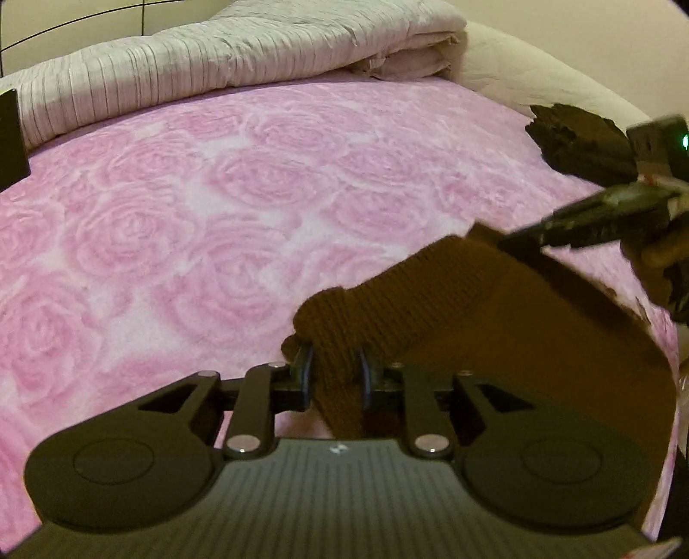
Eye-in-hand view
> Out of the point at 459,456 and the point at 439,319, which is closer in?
The point at 459,456.
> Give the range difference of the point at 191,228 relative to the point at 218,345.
About 6.5 centimeters.
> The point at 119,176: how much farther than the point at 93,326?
About 11.8 centimeters.
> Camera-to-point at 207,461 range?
About 5.3 centimeters.
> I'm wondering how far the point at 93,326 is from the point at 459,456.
About 21.2 centimeters.
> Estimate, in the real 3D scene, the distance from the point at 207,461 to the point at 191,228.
About 21.9 centimeters.
